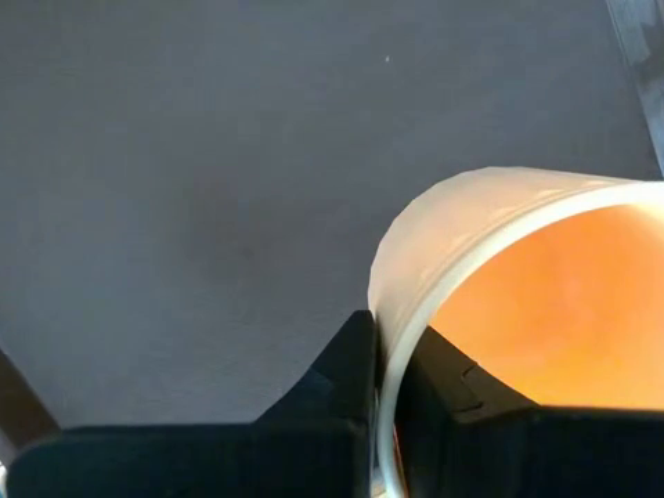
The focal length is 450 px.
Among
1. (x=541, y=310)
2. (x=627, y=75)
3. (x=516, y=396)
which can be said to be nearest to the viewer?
(x=516, y=396)

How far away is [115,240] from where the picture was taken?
24.2cm

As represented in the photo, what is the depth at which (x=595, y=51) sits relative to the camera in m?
0.287

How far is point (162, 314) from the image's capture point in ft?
0.831

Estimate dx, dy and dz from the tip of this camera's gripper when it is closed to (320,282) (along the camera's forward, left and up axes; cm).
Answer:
(16.1, 1.8, -0.2)

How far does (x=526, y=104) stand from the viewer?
0.926 ft

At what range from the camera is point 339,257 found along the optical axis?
27.1cm

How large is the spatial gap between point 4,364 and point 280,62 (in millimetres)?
221

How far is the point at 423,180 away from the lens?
0.902 ft

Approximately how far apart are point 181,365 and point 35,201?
0.118 meters

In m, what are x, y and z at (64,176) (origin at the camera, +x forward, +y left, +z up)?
(0.232, 0.140, 0.038)

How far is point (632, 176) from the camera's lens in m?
0.307

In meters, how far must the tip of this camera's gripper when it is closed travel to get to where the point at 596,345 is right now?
0.081

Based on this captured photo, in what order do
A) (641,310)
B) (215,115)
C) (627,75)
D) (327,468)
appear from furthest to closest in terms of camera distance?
(627,75) > (215,115) > (641,310) > (327,468)

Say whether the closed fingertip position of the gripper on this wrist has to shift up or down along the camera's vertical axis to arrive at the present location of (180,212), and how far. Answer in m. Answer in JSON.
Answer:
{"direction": "up", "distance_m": 0.039}

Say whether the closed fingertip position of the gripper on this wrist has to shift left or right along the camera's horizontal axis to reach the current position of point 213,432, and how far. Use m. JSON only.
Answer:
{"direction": "left", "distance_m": 0.020}

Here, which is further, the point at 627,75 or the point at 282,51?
the point at 627,75

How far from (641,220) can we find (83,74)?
249 mm

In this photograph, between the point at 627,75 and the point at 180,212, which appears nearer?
the point at 180,212

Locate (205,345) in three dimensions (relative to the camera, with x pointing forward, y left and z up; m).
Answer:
(0.261, 0.074, -0.056)

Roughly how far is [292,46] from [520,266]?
0.176m

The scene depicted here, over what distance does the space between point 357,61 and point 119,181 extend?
0.485 feet

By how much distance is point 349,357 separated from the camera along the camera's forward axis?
0.077m

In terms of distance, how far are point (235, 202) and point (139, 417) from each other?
0.450ft

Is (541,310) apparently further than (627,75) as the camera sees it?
No

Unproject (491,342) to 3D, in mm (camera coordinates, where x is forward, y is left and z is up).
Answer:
(149, -54, -31)

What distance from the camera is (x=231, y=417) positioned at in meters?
0.271
